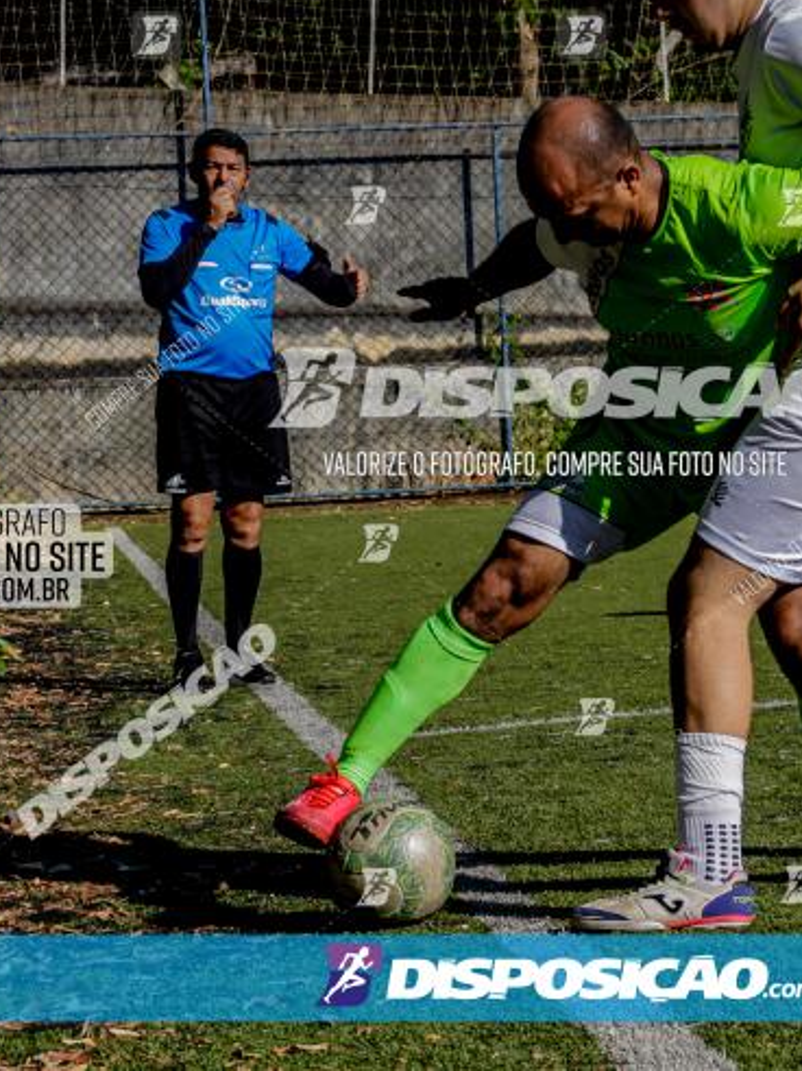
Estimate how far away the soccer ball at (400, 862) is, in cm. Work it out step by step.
Edge pixels: (329, 862), (457, 862)
Physical size ≈ 26.9 cm
Apparent size = 457 − 329 = 128 px
Focal length ≈ 2020 px
Depth = focal length × physical size / apparent size = 2020 × 26.9 / 128 = 424.5 cm
